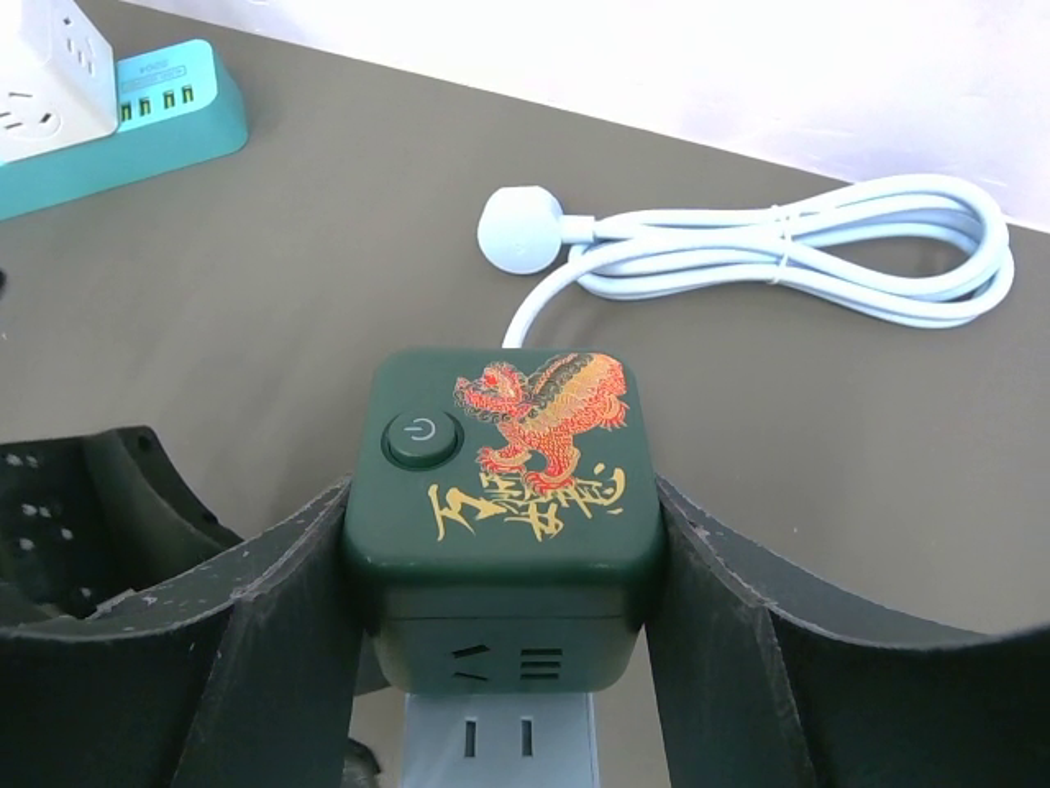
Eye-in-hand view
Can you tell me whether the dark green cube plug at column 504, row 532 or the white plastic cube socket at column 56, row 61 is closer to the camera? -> The dark green cube plug, by the look of it.
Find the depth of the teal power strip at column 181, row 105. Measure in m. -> 0.307 m.
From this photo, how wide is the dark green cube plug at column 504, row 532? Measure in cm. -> 5.3 cm
